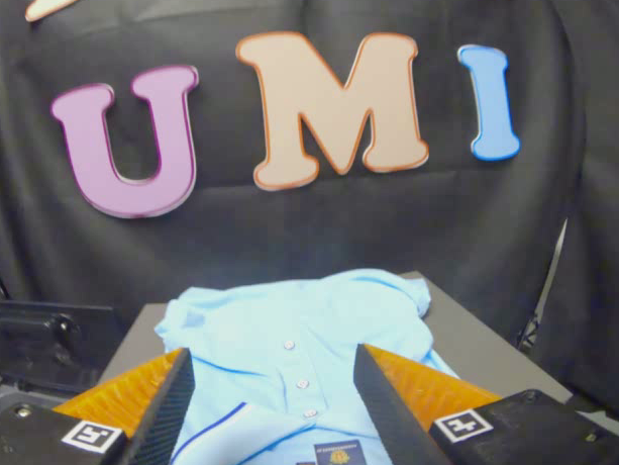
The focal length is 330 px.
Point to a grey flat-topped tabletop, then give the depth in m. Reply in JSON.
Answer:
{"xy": [481, 346], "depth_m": 0.253}

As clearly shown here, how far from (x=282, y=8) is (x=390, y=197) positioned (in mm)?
445

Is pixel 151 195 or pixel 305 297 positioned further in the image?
pixel 151 195

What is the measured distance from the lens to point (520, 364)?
0.21 metres

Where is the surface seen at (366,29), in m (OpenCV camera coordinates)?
(0.112, -0.412, 0.482)

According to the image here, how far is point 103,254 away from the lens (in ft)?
1.92

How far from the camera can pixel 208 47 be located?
451mm

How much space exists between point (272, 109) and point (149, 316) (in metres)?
0.40

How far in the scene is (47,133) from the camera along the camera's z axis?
18.91 inches

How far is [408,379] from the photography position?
112 mm

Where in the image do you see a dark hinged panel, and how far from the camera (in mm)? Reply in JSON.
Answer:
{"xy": [41, 340], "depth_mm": 350}

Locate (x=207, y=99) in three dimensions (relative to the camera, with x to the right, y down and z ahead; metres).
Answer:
(-0.165, -0.251, 0.486)

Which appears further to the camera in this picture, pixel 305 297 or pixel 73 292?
pixel 73 292

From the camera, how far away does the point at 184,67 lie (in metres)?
0.45

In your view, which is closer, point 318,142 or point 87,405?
point 87,405

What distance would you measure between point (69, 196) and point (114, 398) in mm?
628

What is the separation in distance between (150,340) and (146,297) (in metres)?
0.36

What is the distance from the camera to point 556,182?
652mm

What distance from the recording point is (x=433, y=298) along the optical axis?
1.154 feet
